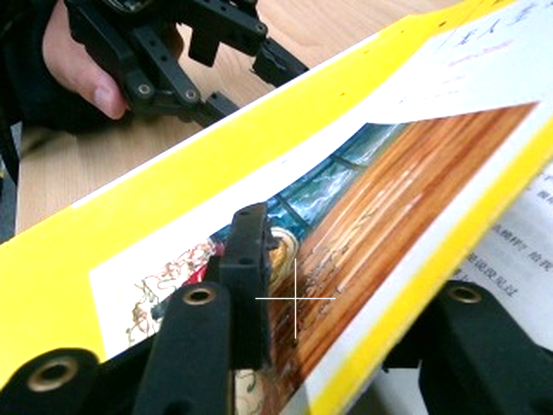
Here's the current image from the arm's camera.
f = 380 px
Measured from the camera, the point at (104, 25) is 18.7 centimetres away.
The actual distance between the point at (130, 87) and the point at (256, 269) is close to 15.5 centimetres.
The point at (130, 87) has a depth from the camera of 19.1 centimetres.
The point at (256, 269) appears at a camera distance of 7.4 centimetres.
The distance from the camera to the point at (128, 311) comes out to 12.4 centimetres.
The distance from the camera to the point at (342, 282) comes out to 9.3 centimetres.
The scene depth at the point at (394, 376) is 14.6 centimetres.
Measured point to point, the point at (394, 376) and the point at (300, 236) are 7.0 centimetres apart.
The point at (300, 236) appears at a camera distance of 12.9 centimetres.
